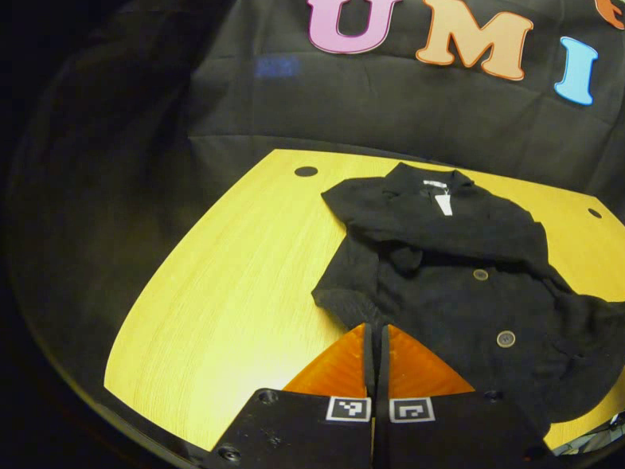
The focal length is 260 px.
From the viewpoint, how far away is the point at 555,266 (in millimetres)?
261

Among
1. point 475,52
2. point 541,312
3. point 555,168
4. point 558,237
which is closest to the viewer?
point 541,312

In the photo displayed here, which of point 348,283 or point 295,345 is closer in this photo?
point 295,345

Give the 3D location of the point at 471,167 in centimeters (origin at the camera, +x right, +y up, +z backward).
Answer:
(50.2, 24.8, -66.6)

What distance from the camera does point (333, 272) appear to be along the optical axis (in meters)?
0.288

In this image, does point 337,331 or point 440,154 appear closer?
point 337,331

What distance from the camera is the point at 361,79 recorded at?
0.594 metres

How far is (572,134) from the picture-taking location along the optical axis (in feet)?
1.300

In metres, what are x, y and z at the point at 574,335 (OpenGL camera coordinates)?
(0.268, -0.138, -0.138)

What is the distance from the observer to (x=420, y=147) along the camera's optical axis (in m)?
0.682

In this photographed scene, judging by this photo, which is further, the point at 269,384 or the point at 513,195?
the point at 513,195

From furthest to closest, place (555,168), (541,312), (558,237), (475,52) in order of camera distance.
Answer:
(555,168) > (475,52) > (558,237) > (541,312)

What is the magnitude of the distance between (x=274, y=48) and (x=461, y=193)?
74.6cm

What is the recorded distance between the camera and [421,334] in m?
0.208

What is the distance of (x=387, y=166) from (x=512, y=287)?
443 mm

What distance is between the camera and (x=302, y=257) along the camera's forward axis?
327 mm

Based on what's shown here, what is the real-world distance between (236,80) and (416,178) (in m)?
0.713

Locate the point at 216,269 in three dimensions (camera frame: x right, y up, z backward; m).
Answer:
(-0.130, -0.052, -0.318)

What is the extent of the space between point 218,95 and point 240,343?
0.869m

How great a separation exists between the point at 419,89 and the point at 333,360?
2.469 feet

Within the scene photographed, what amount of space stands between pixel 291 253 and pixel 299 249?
0.014 metres

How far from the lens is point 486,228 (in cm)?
28.4

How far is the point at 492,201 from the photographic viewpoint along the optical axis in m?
0.363
